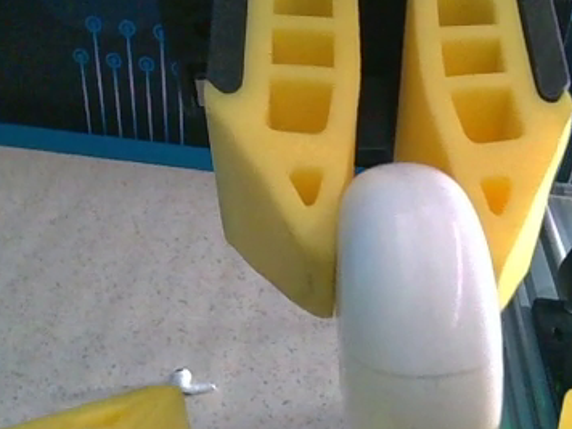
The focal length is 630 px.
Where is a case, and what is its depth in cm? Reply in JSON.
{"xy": [418, 355], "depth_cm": 7.3}
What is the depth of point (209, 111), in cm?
10.0
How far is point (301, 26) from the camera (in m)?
0.108
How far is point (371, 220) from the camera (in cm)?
8.1
